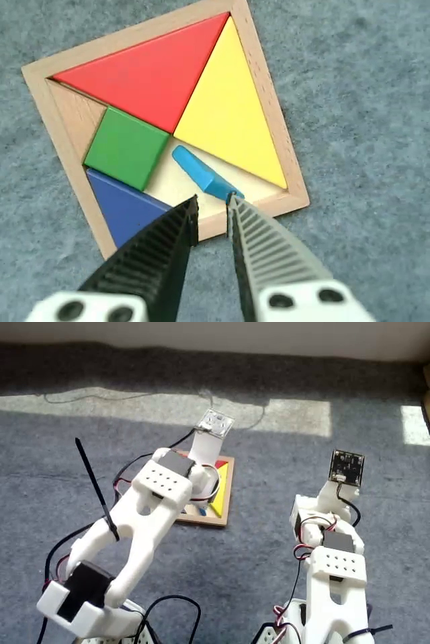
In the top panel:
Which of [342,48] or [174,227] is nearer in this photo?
[174,227]

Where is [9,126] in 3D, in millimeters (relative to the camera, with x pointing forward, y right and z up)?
(170, -115, 19)

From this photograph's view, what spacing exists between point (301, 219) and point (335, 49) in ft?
0.31

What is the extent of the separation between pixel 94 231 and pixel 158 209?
0.04 metres

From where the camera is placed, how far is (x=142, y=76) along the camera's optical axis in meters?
0.16

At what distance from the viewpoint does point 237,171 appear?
16.8 cm

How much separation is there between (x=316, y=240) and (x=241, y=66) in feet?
0.35

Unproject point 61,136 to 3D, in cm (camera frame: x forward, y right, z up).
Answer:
(16.2, -8.2, 1.3)

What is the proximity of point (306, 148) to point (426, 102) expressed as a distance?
68 mm

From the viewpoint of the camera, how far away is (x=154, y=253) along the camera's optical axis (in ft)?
0.31

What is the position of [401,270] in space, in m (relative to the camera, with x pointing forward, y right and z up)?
(0.180, 0.111, -0.065)

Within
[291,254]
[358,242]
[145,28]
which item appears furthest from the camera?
[358,242]

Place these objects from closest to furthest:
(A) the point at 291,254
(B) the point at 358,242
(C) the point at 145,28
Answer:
(A) the point at 291,254
(C) the point at 145,28
(B) the point at 358,242

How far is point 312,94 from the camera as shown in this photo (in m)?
0.17

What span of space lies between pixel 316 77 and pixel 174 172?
3.68 inches

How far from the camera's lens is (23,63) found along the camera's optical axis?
0.539 ft

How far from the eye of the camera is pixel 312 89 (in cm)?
16.5

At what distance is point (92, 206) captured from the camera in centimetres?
16.8

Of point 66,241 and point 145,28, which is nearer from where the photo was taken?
point 145,28

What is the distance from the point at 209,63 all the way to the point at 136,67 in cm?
3.7

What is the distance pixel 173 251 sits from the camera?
0.10m

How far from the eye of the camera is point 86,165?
167 mm

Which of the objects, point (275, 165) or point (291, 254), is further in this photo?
point (275, 165)
